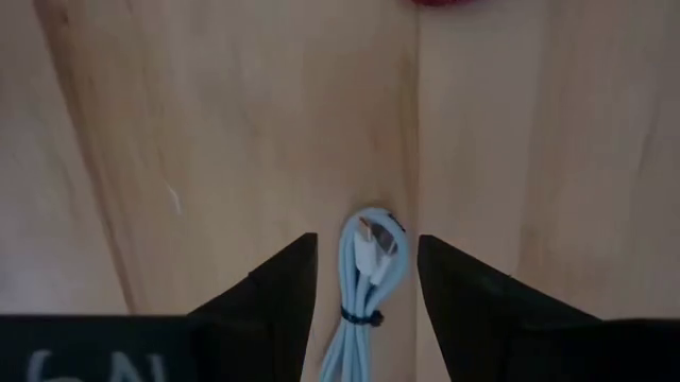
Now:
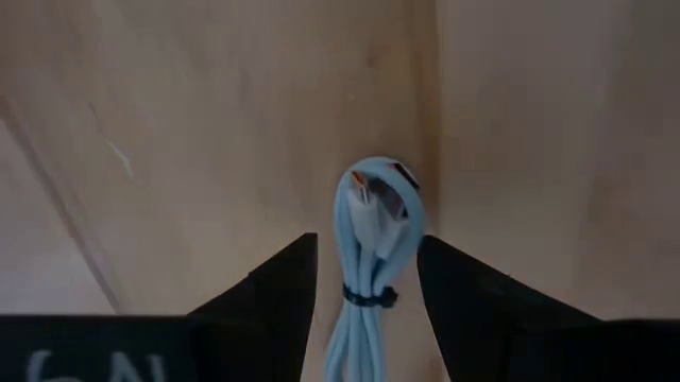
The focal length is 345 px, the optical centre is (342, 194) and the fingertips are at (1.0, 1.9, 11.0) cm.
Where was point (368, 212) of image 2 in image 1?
[368, 247]
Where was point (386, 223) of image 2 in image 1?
[380, 257]
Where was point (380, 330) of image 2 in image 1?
[369, 346]
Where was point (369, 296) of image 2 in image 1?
[362, 317]
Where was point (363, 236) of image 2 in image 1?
[363, 266]
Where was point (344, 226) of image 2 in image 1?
[347, 257]
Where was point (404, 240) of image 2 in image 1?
[393, 270]
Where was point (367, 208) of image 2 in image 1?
[368, 244]
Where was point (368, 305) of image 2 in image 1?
[360, 323]
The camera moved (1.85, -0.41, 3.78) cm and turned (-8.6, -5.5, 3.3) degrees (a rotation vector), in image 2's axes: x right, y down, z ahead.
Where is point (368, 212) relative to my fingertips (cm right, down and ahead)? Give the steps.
Same point in image 1: (368, 247)
Lens distortion: small
Corrected for the turn = (368, 247) rotated by (8.6, 5.5, -3.3) degrees = (403, 193)
Disparity in x = 403 - 368 = 35 px
Pixels from centre = 403 - 342 = 61 px
Depth = (focal length * move right - pixels from centre * move ahead) / disparity = (345 * 1.85 - 61 * 3.78) / 35 = (638.25 - 230.58) / 35 = 407.67 / 35 = 11.6 cm
Right of the camera = (x - centre x) * depth / focal length = (368 - 342) * 11.6 / 345 = 0.9 cm
Down from the camera = (y - centre y) * depth / focal length = (212 - 194) * 11.6 / 345 = 0.6 cm
From the fingertips = (right, down, depth) - fingertips = (0.9, 0.6, 11.6) - (1.0, 1.9, 11.0) = (-0.1, -1.3, 0.6) cm
Between the fingers? maybe
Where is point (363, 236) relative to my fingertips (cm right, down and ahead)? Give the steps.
Same point in image 1: (363, 266)
Lens distortion: small
Corrected for the turn = (363, 266) rotated by (8.6, 5.5, -3.3) degrees = (398, 211)
Disparity in x = 398 - 363 = 35 px
Pixels from centre = 398 - 342 = 56 px
Depth = (focal length * move right - pixels from centre * move ahead) / disparity = (345 * 1.85 - 56 * 3.78) / 35 = (638.25 - 211.68) / 35 = 426.57 / 35 = 12.2 cm
Right of the camera = (x - centre x) * depth / focal length = (363 - 342) * 12.2 / 345 = 0.7 cm
Down from the camera = (y - centre y) * depth / focal length = (236 - 194) * 12.2 / 345 = 1.5 cm
From the fingertips = (right, down, depth) - fingertips = (0.7, 1.5, 12.2) - (1.0, 1.9, 11.0) = (-0.3, -0.4, 1.2) cm
Between the fingers? maybe
